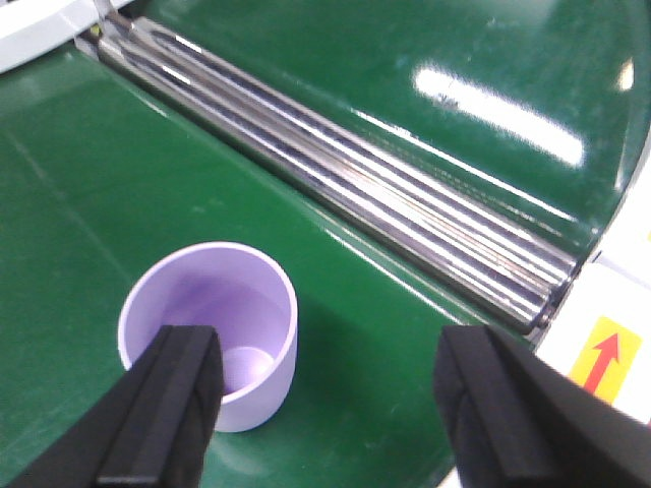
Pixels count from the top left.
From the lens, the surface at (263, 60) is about 0.47 m away.
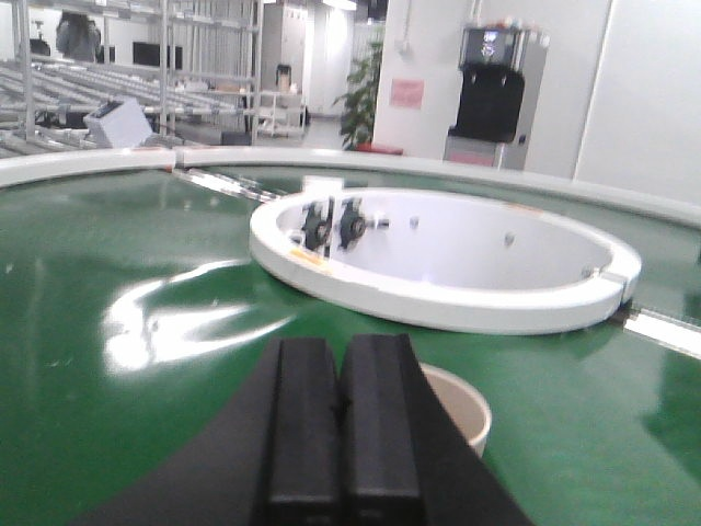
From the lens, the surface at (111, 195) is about 1.02 m away.
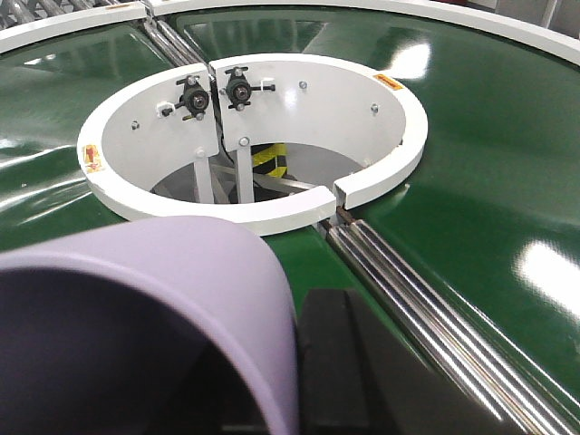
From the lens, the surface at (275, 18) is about 1.37 m away.
